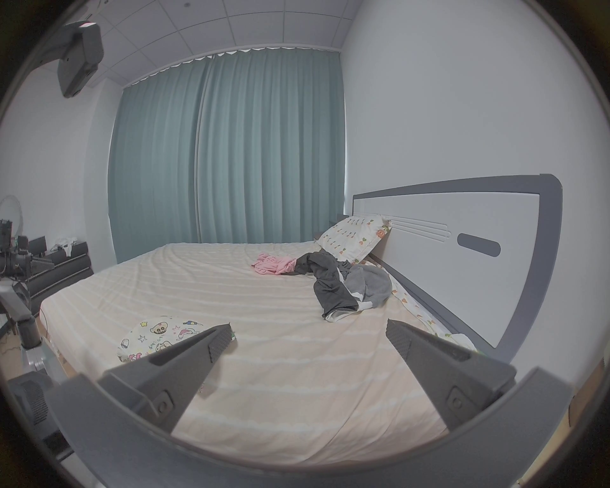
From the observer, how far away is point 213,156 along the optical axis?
154.9 cm

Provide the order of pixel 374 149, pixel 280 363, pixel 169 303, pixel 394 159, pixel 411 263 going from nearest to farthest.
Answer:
pixel 280 363 → pixel 169 303 → pixel 411 263 → pixel 394 159 → pixel 374 149

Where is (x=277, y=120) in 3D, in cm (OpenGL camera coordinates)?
(-29.8, 135.6, -153.5)

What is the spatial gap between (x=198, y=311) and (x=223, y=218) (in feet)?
4.733

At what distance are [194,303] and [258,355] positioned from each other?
37.6 centimetres

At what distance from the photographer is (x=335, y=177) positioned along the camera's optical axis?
1788mm

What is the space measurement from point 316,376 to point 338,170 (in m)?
1.884

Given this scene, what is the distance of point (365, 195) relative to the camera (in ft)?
4.025

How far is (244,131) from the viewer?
1530 millimetres

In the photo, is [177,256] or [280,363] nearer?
[280,363]

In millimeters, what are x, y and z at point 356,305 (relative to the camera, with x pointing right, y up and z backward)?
(173, -200, -511)

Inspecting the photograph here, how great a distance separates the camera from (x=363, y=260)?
898mm

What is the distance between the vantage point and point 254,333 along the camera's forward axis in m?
0.428

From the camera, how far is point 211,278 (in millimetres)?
776

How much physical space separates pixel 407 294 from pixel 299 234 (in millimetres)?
1413

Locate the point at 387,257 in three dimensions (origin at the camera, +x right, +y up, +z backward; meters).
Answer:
(0.475, -0.073, -0.878)

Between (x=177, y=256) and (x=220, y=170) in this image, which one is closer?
(x=177, y=256)

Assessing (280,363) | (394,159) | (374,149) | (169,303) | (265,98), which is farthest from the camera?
(265,98)

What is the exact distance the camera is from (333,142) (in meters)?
1.693

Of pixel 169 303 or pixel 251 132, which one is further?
pixel 251 132

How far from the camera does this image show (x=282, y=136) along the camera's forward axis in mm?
1597

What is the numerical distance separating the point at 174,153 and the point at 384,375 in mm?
2494

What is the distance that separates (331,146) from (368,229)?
1.305 m
